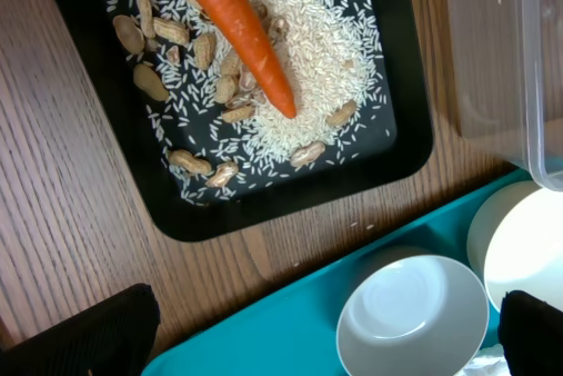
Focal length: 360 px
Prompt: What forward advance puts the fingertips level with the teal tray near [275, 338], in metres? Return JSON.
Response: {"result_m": 0.140}

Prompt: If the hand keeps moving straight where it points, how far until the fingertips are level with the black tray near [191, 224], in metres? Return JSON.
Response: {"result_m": 0.133}

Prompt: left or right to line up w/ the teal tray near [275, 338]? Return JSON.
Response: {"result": "left"}

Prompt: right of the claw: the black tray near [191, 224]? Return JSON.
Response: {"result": false}

